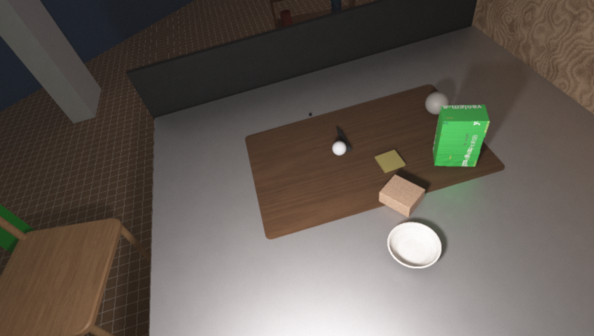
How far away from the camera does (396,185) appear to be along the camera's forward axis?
2.824ft

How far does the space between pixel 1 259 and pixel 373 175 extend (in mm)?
2126

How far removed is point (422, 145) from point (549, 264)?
1.313 ft

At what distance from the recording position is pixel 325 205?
35.47 inches

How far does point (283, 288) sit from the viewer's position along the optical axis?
77.7 centimetres

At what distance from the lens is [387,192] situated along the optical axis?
0.850m

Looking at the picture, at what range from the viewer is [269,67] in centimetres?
125.5

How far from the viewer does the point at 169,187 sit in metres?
1.030

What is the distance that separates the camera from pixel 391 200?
0.843m

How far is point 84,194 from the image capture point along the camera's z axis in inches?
85.35

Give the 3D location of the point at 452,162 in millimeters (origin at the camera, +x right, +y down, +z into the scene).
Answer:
(396, -15, 906)

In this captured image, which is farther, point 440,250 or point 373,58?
point 373,58

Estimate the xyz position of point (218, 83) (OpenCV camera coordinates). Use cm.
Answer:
(-27.6, -29.5, 124.9)

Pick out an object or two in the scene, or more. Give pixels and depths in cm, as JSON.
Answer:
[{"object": "ball", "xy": [339, 148], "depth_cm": 97.6}, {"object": "bowl", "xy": [414, 245], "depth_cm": 79.0}, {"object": "tile", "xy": [389, 161], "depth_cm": 95.2}]

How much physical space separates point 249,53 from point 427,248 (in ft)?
2.723

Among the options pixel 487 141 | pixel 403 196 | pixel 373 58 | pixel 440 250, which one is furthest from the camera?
pixel 373 58

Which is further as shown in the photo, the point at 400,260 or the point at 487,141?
the point at 487,141

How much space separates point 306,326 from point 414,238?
0.998 feet
